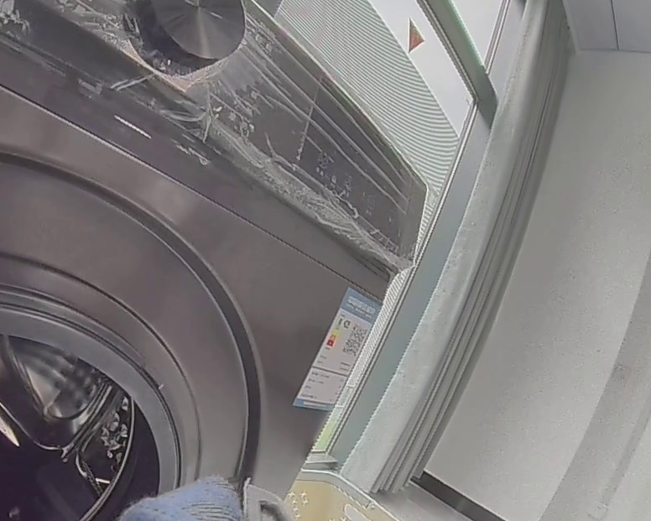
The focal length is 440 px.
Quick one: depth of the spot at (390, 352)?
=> Estimated at 79.9 inches.
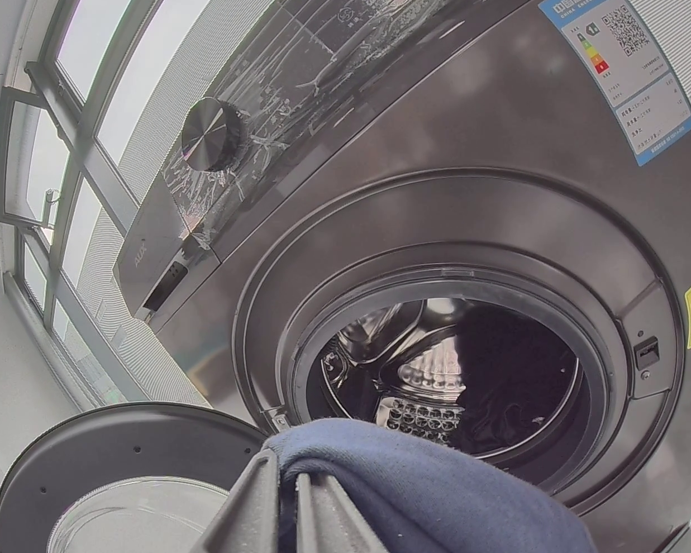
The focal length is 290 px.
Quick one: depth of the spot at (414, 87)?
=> Estimated at 6.3 inches.
